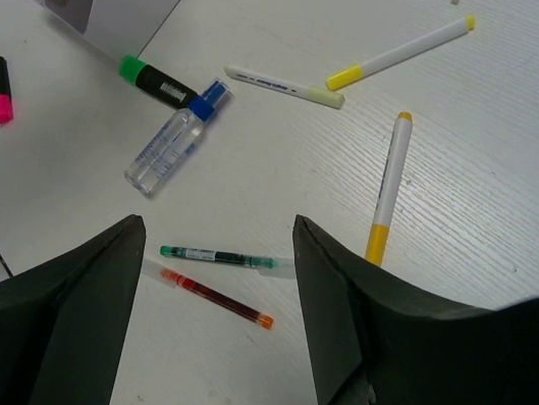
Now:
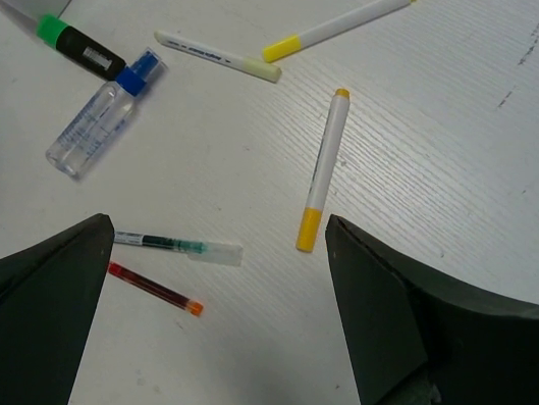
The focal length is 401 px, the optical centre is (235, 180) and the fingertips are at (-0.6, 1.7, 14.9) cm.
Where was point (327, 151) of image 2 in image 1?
[392, 170]
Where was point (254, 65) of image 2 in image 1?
[318, 93]
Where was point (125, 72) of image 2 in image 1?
[196, 100]
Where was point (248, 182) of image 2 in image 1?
[315, 201]
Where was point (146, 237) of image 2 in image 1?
[218, 253]
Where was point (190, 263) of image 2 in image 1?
[260, 278]
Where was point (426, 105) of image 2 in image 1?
[489, 125]
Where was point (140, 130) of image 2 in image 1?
[208, 153]
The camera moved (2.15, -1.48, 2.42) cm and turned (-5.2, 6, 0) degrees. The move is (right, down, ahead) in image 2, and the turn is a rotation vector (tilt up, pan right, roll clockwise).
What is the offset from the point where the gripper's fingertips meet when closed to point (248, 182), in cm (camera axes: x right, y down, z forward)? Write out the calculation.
Match in image 1: (315, 201)
Lens distortion: small
Corrected for the turn = (315, 201) rotated by (5.2, -6, 0) degrees = (272, 165)
Shift in x = 272 − 248 = 24 px
Pixels from centre = 272 − 235 = 37 px
Depth = (focal length × move right − pixels from centre × move ahead) ÷ shift = (401 × 2.15 − 37 × 2.42) ÷ 24 = (862.15 − 89.54) ÷ 24 = 772.61 ÷ 24 = 32.2 cm
Right of the camera = (x − centre x) × depth ÷ focal length = (248 − 235) × 32.2 ÷ 401 = 1.0 cm
Down from the camera = (y − centre y) × depth ÷ focal length = (182 − 180) × 32.2 ÷ 401 = 0.2 cm
From the fingertips = (right, down, depth) − fingertips = (1.0, 0.2, 32.2) − (-0.6, 1.7, 14.9) = (1.6, -1.5, 17.3) cm
Would the fingertips close on that exact spot? no
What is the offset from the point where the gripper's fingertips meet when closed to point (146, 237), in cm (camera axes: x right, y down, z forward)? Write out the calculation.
Match in image 1: (218, 253)
Lens distortion: small
Corrected for the turn = (218, 253) rotated by (5.2, -6, 0) degrees = (176, 216)
Shift in x = 176 − 146 = 30 px
Pixels from centre = 176 − 235 = -59 px
Depth = (focal length × move right − pixels from centre × move ahead) ÷ shift = (401 × 2.15 − (-59) × 2.42) ÷ 30 = (862.15 − (-142.78)) ÷ 30 = 1004.93 ÷ 30 = 33.5 cm
Right of the camera = (x − centre x) × depth ÷ focal length = (146 − 235) × 33.5 ÷ 401 = -7.4 cm
Down from the camera = (y − centre y) × depth ÷ focal length = (237 − 180) × 33.5 ÷ 401 = 4.8 cm
From the fingertips = (right, down, depth) − fingertips = (-7.4, 4.8, 33.5) − (-0.6, 1.7, 14.9) = (-6.8, 3.1, 18.6) cm
Would the fingertips close on that exact spot? no
